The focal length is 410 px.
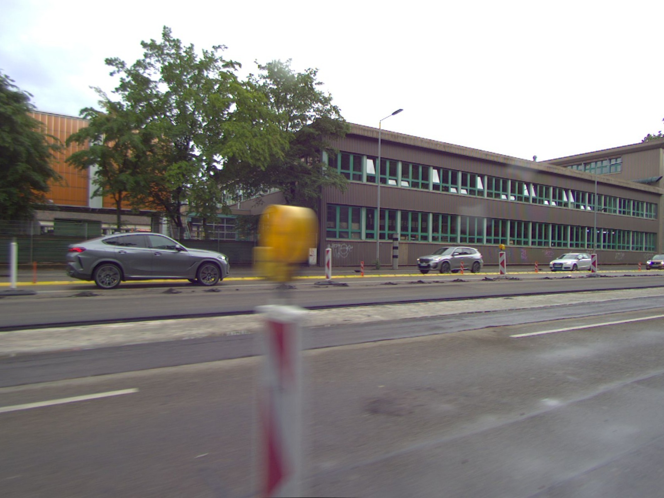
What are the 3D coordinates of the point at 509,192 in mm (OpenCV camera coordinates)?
(18012, -5549, 42525)

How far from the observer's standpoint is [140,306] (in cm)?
763

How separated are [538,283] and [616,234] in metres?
48.6

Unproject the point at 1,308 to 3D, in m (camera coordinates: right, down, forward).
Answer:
(-5.64, 0.98, 6.70)

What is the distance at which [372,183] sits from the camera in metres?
32.6

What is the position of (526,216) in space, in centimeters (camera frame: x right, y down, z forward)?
(2021, -321, 4352)

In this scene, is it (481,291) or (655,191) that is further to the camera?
(655,191)

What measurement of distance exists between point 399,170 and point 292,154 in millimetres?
33895

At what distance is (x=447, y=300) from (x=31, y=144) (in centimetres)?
2219

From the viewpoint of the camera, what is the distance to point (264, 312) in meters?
7.89

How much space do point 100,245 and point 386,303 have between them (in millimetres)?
8318

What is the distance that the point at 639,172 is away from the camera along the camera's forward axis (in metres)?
60.9

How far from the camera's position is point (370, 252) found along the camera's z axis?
107 ft

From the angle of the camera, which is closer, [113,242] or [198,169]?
[113,242]

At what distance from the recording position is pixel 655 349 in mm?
6021

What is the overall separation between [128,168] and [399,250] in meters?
21.1

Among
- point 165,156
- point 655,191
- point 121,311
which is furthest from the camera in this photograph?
point 655,191

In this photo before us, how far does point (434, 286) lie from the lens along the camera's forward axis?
1291 centimetres

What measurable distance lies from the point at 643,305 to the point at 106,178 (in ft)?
80.8

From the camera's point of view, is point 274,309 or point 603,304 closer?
point 274,309

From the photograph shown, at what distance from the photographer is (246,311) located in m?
7.89

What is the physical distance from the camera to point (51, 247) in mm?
10918

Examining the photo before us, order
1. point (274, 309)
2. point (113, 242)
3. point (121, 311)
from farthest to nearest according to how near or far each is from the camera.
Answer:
1. point (113, 242)
2. point (274, 309)
3. point (121, 311)
